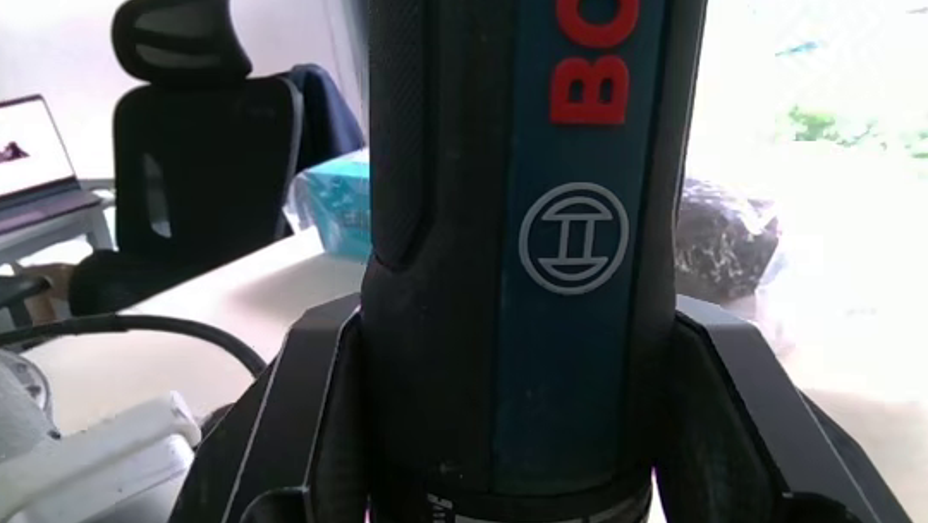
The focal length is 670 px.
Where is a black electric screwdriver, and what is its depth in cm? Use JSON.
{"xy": [538, 4], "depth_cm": 5.9}
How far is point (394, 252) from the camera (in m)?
0.07
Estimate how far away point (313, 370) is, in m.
0.07
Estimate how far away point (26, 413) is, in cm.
19.9
